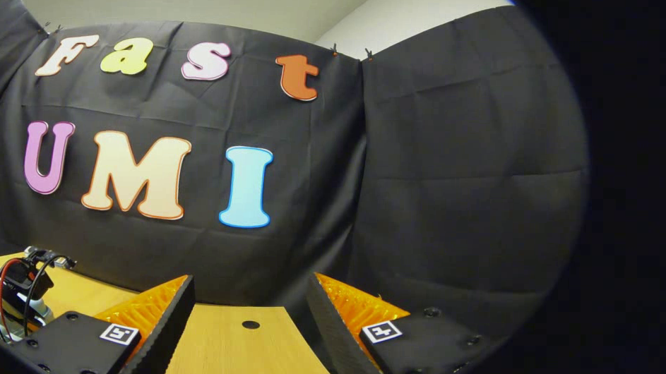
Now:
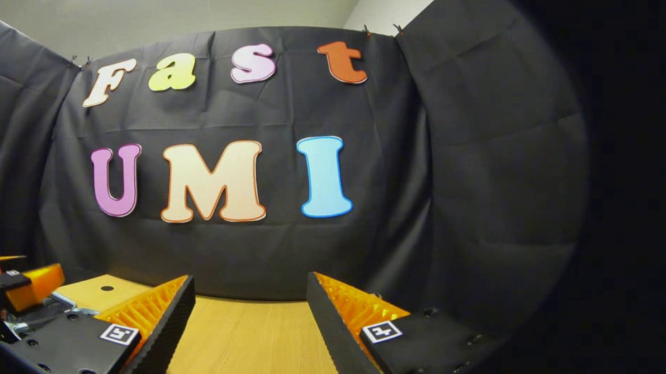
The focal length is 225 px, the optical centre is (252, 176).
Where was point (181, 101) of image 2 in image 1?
[126, 87]
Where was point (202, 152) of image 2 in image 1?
[132, 142]
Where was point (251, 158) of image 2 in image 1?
[179, 157]
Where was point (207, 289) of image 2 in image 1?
[122, 280]
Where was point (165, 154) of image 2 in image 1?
[96, 137]
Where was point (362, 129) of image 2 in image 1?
[296, 147]
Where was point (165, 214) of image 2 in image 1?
[85, 199]
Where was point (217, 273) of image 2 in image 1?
[128, 266]
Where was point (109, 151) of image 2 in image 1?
[45, 125]
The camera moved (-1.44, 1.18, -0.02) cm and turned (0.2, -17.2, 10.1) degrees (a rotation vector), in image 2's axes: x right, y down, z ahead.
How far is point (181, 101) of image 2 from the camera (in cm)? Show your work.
Match in image 1: (126, 87)
Lens distortion: too large to triangulate
Depth ≈ 41.0 cm
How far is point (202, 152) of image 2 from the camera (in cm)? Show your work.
Match in image 1: (132, 142)
Lens distortion: too large to triangulate
Depth ≈ 38.2 cm
